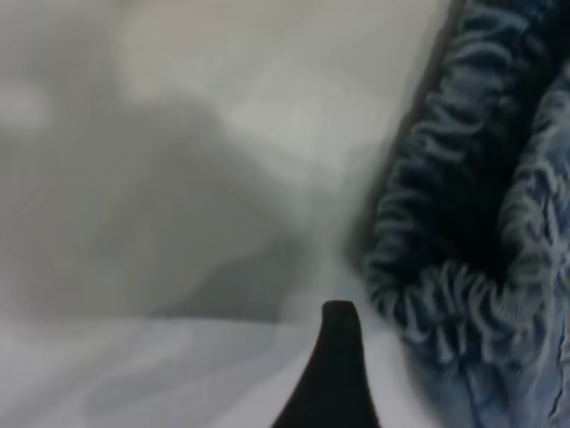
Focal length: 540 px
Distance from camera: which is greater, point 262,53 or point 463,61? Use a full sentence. Comparing point 262,53 with point 463,61, the object at greater depth is point 463,61.
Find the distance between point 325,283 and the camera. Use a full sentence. The estimated depth of point 325,283 from the camera is 0.15 m.
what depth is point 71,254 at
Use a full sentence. The range from the camera to point 71,254 is 0.10 m.
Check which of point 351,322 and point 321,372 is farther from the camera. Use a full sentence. Of the two, point 351,322 and point 321,372, the farther is point 351,322.
